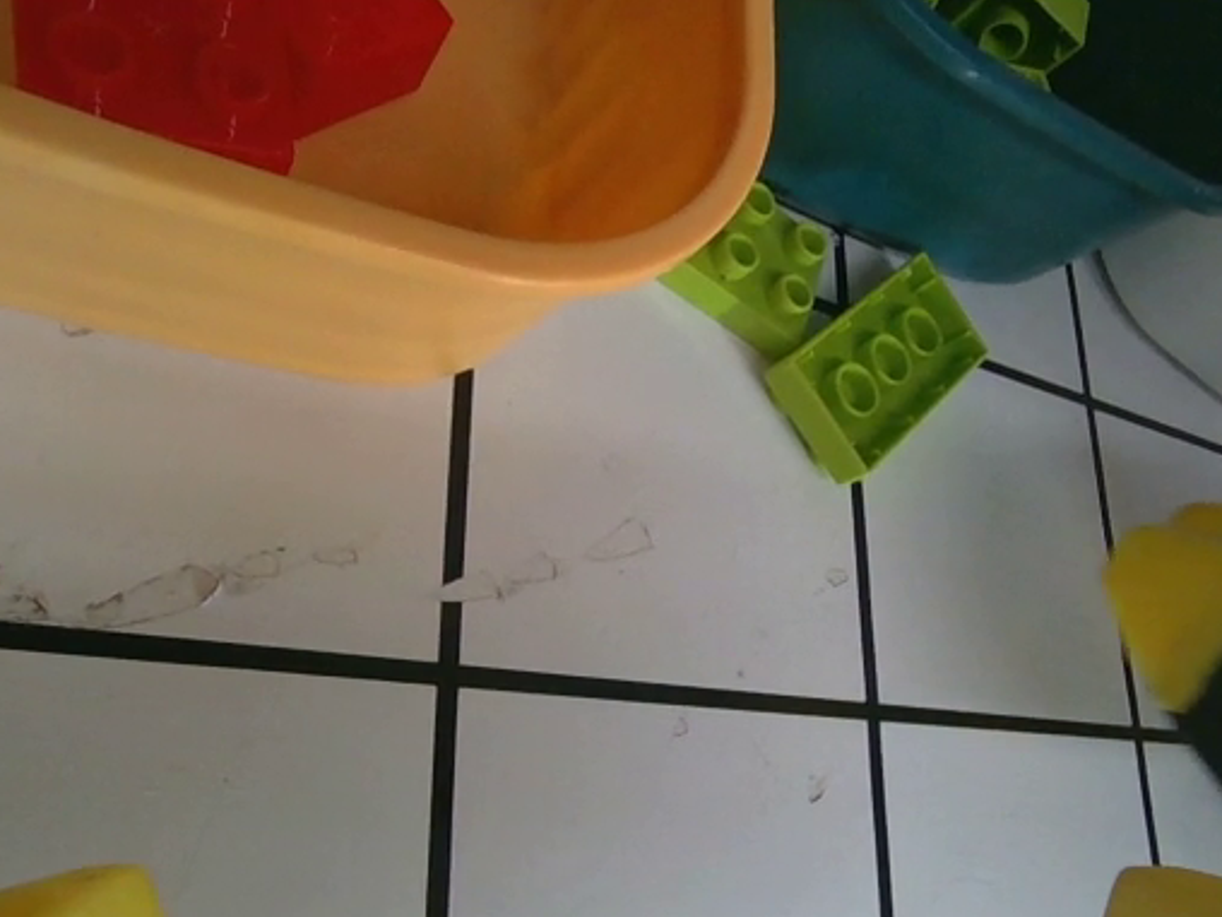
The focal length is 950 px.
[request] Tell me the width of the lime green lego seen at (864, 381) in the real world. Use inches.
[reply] 1.2 in
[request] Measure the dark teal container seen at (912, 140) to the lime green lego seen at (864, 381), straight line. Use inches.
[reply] 2.0 in
